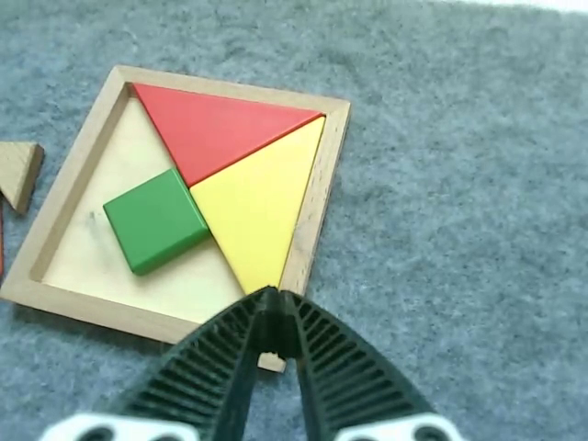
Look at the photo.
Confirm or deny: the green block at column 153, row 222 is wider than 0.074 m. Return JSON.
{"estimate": false}
